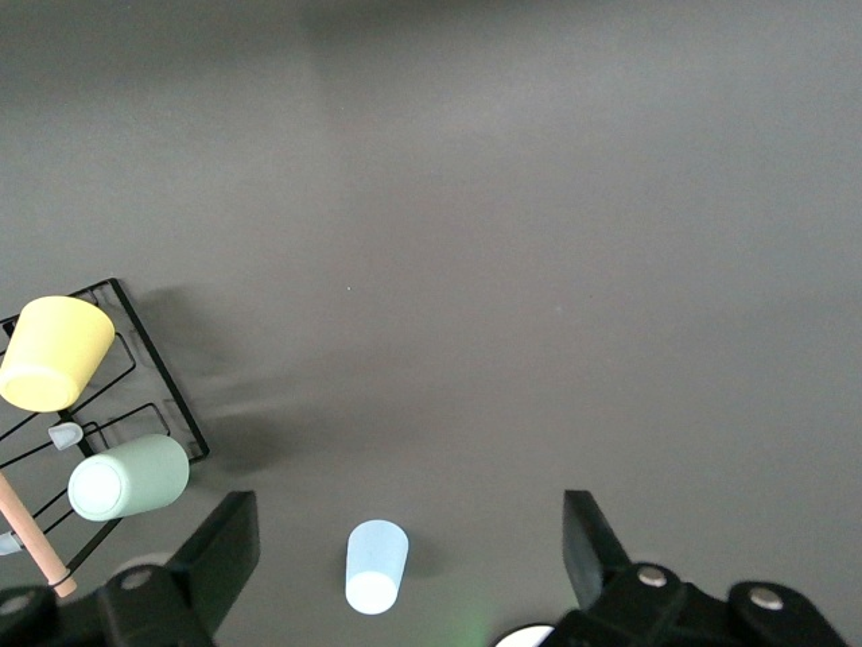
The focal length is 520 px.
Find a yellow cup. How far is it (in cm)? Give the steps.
Position in the image: (61, 340)
Endpoints: (33, 410), (77, 300)
Size in the image = √((77 − 33)² + (410 − 300)²) = 118 px
Physical size ≈ 10.3 cm
Depth = focal length × physical size / size in the image = 520 × 10.3 / 118 = 45.4 cm
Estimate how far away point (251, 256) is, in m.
0.56
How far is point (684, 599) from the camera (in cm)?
9.9
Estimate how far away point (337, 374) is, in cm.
60.0
